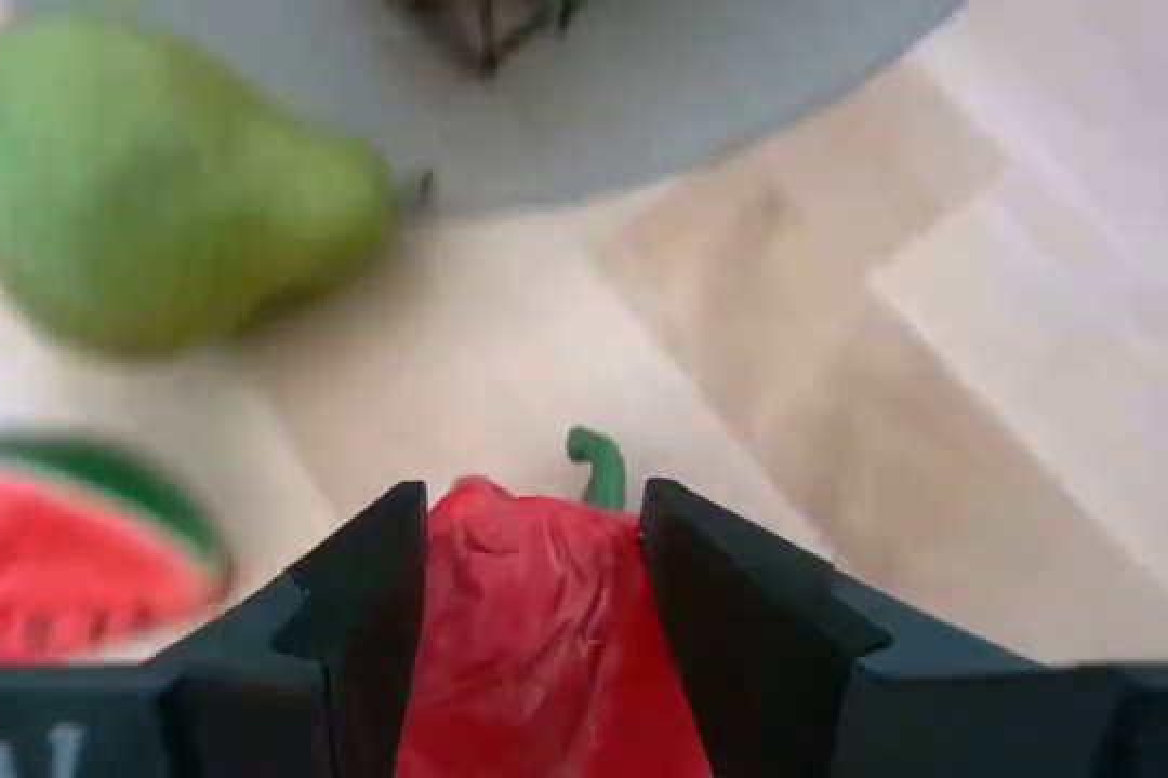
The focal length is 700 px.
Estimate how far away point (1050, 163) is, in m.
0.165
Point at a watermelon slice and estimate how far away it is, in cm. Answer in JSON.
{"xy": [5, 550], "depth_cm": 16.7}
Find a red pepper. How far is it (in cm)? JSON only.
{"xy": [543, 699], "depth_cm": 10.8}
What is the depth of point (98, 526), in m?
0.163
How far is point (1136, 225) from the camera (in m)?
0.159
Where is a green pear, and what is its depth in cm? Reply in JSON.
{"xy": [174, 208], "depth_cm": 14.1}
